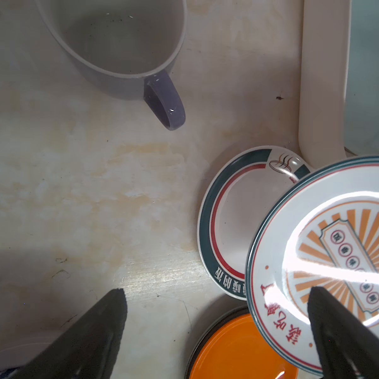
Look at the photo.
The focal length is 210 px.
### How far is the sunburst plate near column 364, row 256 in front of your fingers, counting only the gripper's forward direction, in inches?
3 inches.

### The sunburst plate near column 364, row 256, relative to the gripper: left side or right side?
That's right.

